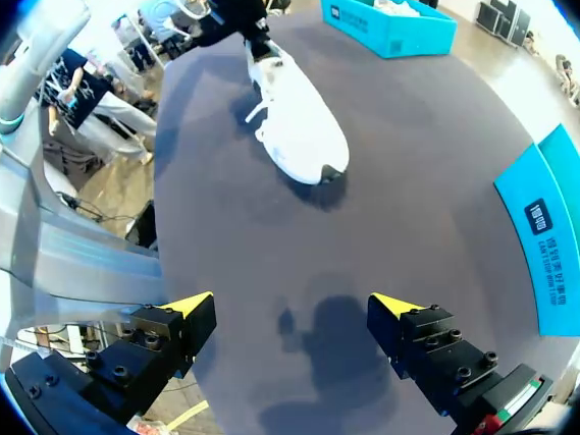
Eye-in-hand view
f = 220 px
> Find the distance between the spot at <166, 178> and the camera.
Around 40.8 centimetres
> Find the distance between the spot at <405, 289> and the camera.
Around 26.0 centimetres
> Find the distance between the spot at <369, 383> and the camera.
Around 22.4 centimetres
> Find the distance between the spot at <283, 260> and the camera.
Around 30.7 centimetres
